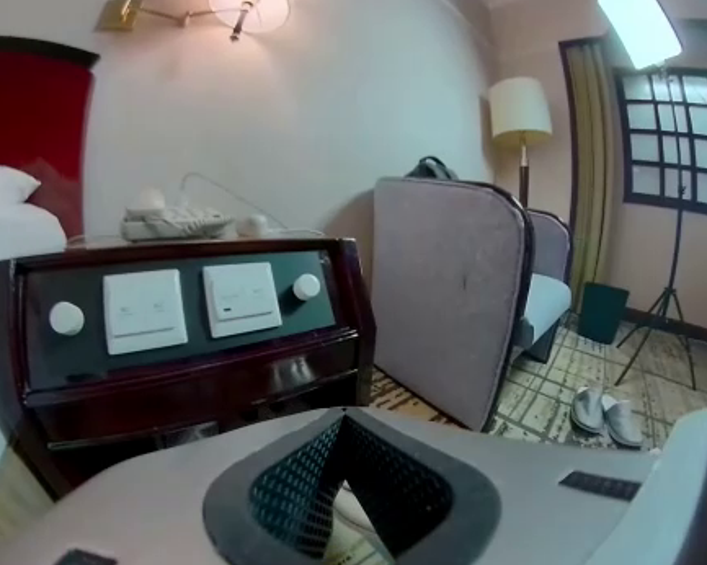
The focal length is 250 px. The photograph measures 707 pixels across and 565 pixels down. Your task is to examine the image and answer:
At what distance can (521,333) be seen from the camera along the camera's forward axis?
20.49 inches

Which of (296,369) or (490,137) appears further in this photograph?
(490,137)

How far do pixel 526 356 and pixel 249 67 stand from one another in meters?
1.582

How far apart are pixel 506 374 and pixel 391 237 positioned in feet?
1.706

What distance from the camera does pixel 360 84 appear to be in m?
0.850

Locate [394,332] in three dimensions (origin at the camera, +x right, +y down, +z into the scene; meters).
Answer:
(0.139, 0.170, 0.827)

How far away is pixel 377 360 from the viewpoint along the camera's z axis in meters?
0.914

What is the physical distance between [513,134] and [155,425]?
2.114 m

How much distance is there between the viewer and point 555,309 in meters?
0.684

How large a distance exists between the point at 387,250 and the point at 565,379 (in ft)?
2.974

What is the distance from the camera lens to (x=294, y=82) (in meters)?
0.695

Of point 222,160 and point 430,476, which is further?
point 222,160

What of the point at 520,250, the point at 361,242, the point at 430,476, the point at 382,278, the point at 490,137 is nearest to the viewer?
the point at 430,476

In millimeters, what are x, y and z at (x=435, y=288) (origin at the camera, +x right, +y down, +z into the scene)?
(224, 16, 662)

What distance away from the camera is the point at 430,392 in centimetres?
71.0

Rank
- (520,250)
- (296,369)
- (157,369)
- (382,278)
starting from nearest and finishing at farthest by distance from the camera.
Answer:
(157,369)
(296,369)
(520,250)
(382,278)

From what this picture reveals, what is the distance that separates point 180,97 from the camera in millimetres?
503

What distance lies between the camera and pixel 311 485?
0.073 meters

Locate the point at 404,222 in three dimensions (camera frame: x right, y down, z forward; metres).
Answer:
(0.155, -0.182, 0.737)

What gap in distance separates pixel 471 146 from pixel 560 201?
0.863 metres

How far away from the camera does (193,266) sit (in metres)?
0.267

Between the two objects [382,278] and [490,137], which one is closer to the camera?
[382,278]

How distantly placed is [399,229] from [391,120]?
0.610m
